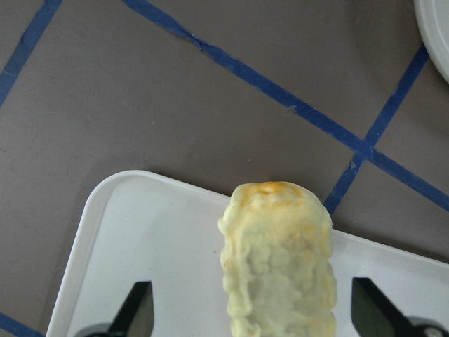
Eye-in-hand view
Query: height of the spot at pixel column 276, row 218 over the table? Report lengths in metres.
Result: 0.049
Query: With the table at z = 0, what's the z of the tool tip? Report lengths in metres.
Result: 0.072
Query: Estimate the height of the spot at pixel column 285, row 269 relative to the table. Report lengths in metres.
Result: 0.050
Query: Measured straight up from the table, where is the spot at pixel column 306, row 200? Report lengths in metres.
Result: 0.045
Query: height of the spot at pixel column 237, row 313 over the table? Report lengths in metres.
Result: 0.043
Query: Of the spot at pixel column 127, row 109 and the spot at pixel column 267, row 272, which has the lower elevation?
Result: spot at pixel column 127, row 109
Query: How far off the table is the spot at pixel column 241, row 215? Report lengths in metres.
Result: 0.045
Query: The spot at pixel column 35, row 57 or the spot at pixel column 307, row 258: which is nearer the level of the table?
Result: spot at pixel column 35, row 57
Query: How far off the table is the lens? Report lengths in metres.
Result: 0.227
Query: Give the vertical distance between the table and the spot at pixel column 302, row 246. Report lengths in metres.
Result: 0.050
